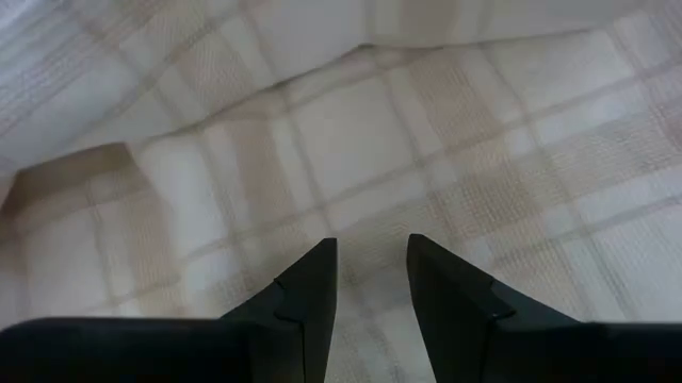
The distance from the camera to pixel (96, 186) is 13.5 centimetres.
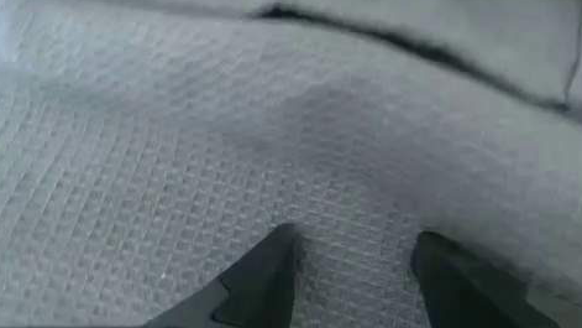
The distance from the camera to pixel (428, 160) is 10.5 centimetres.
